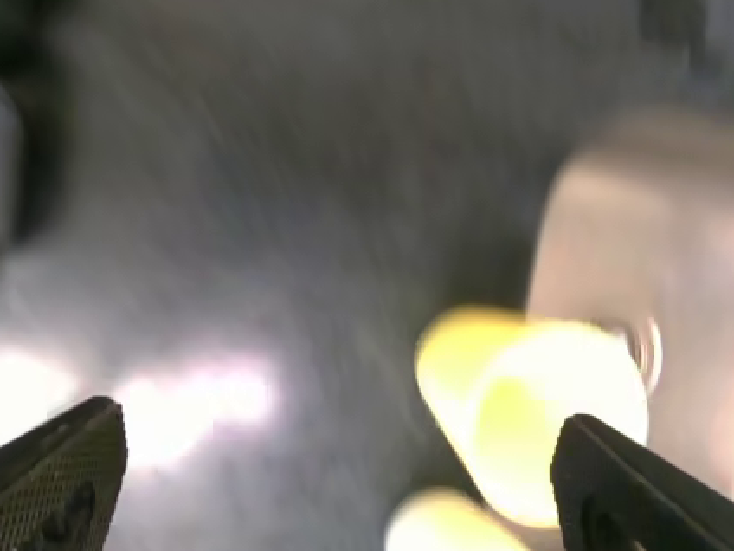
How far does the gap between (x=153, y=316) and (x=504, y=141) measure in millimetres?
194

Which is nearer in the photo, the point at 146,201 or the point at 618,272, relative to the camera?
the point at 146,201

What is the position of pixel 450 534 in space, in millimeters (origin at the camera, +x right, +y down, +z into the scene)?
(39, 124, 274)

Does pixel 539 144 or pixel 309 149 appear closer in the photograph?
pixel 309 149

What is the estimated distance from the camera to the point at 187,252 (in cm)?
25.2

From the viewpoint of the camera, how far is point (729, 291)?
1.176 feet

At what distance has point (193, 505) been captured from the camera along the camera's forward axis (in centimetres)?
26.6

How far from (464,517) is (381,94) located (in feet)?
0.701

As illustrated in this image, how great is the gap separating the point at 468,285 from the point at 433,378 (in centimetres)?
6.1

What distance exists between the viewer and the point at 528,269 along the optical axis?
0.310 meters

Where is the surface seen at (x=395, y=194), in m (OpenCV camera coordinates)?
(0.013, -0.040, 0.280)

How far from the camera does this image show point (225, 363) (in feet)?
0.864

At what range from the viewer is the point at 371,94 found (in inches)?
10.60

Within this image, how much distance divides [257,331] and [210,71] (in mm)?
122

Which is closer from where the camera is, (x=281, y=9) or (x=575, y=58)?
(x=281, y=9)

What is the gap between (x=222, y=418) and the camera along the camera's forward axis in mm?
266

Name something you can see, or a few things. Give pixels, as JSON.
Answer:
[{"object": "yellow cup", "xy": [532, 414]}]

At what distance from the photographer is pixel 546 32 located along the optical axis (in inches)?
11.53
